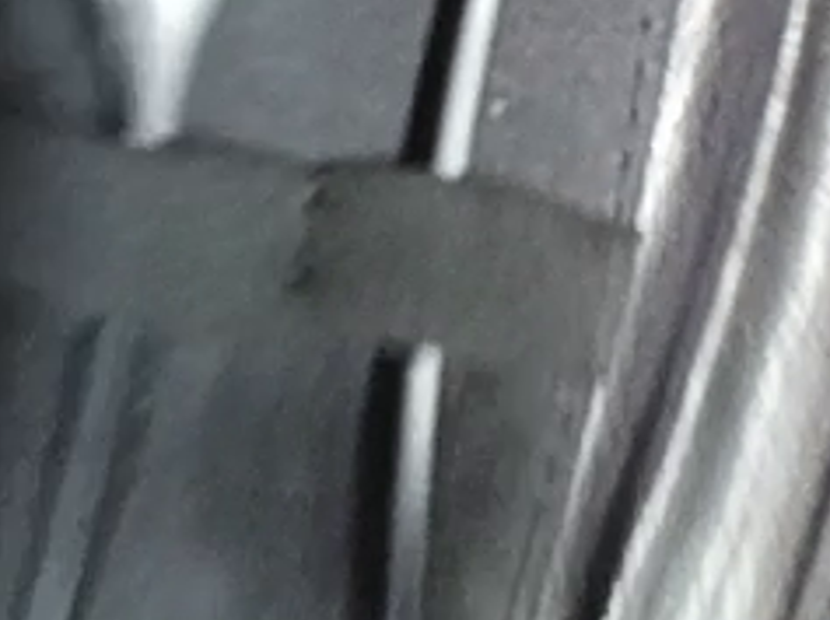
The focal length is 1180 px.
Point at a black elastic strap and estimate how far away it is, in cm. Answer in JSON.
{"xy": [183, 236], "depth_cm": 12.3}
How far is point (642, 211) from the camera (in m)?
0.130
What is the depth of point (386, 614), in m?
0.135
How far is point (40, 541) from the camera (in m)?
0.134
